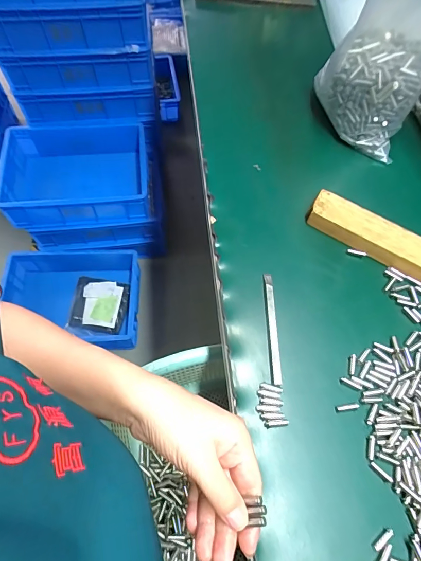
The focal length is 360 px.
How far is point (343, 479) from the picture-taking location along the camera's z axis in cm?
30.3

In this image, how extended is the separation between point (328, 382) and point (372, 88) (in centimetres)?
34.5

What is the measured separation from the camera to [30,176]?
1091 mm

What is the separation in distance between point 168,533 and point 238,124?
0.522 m

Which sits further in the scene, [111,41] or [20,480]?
[111,41]

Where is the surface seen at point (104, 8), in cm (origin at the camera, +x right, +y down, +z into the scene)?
(-24.6, -63.1, 88.2)

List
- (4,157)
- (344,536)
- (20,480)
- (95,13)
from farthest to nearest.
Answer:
(4,157), (95,13), (344,536), (20,480)

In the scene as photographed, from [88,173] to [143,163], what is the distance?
170mm

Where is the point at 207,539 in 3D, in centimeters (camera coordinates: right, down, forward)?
(-0.2, 17.8, 23.5)

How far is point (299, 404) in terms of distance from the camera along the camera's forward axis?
0.334 m

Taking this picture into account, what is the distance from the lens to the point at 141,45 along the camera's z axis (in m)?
0.961

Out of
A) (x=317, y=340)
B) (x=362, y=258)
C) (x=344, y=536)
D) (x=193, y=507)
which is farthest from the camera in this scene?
(x=362, y=258)

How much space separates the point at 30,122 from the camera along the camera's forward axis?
3.632 feet

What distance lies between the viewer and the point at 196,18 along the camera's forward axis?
2.049 ft

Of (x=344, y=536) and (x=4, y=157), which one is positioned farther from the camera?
(x=4, y=157)

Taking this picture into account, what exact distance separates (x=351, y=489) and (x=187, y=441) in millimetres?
168

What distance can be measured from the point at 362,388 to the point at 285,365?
7.6 centimetres

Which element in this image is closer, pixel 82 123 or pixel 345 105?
pixel 345 105

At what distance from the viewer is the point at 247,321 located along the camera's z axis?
0.362 meters

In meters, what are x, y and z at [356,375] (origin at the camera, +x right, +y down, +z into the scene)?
(0.144, 0.095, 0.346)

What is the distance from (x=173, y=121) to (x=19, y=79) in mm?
682

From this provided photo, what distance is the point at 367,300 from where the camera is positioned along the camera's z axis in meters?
0.393

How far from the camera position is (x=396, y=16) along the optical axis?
44.2cm
